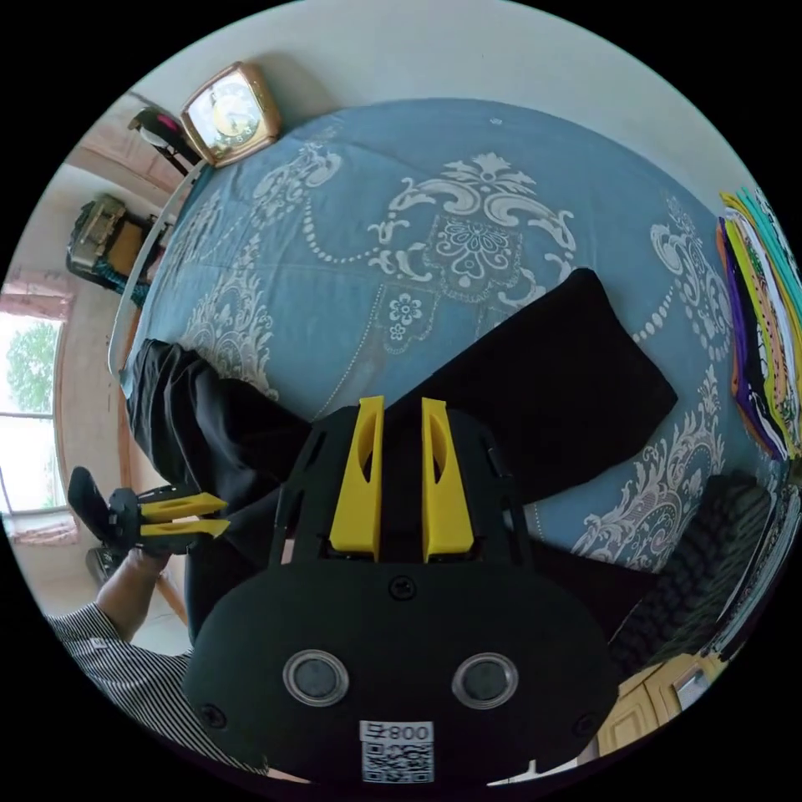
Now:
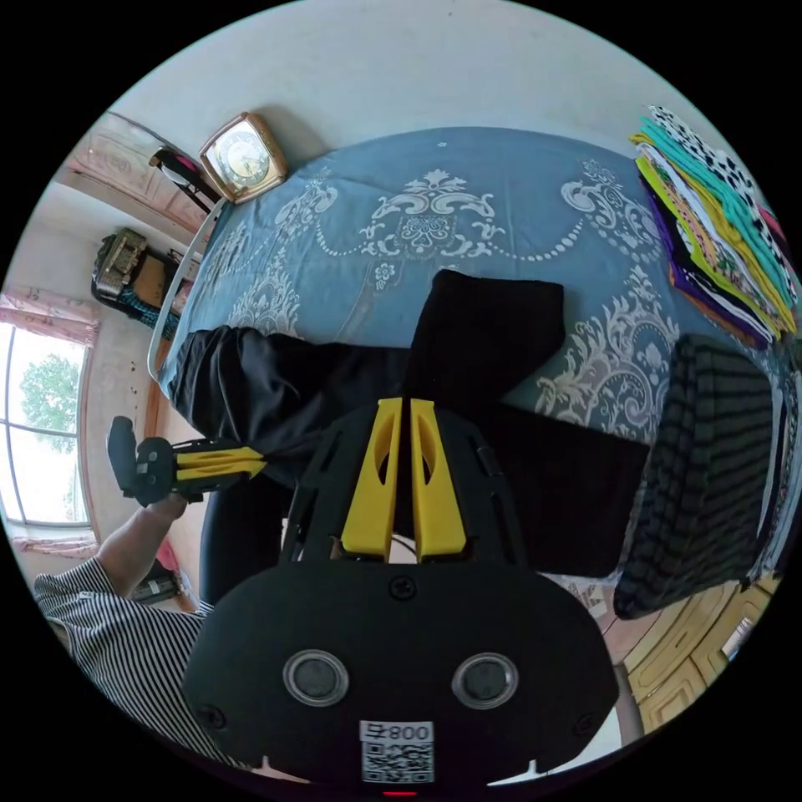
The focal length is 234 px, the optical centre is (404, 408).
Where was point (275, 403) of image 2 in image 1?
[244, 483]
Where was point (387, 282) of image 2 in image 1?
[408, 331]
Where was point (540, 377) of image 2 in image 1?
[591, 513]
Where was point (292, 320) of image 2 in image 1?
[262, 357]
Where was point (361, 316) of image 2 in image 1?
[363, 381]
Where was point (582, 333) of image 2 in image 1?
[647, 460]
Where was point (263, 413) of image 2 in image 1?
[232, 486]
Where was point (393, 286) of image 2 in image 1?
[417, 339]
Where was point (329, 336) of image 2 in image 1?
[314, 400]
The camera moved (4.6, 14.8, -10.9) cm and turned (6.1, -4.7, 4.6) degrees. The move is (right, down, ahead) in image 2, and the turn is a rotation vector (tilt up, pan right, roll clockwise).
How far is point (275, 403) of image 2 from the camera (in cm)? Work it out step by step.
In image 1: (244, 483)
Lens distortion: too large to triangulate
Estimated depth: about 37.0 cm
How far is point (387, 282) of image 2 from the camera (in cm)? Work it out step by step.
In image 1: (408, 331)
Lens distortion: too large to triangulate
Estimated depth: about 34.8 cm
